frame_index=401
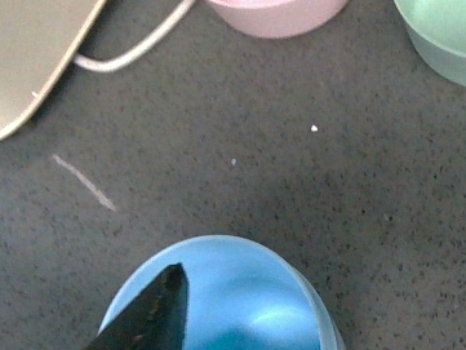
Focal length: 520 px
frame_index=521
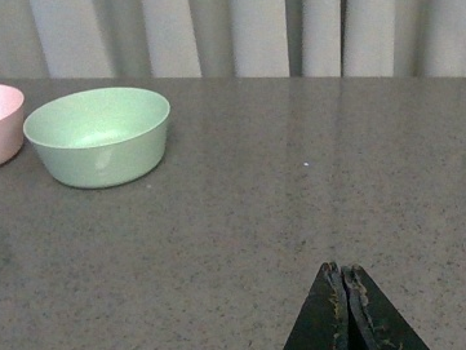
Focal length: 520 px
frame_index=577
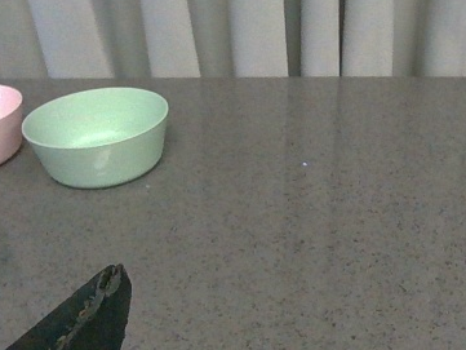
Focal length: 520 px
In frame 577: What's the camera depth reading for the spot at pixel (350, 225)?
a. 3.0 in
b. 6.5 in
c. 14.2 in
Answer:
c
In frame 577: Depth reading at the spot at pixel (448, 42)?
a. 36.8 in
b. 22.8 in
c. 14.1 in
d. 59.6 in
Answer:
b
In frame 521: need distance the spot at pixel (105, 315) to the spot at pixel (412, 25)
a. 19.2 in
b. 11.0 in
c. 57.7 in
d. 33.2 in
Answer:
a
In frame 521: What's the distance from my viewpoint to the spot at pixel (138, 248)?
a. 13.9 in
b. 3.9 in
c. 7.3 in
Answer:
a
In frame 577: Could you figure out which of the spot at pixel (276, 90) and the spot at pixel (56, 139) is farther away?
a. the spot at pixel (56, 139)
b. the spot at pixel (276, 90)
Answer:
b
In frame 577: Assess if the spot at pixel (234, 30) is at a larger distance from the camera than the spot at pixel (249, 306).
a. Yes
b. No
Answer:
a
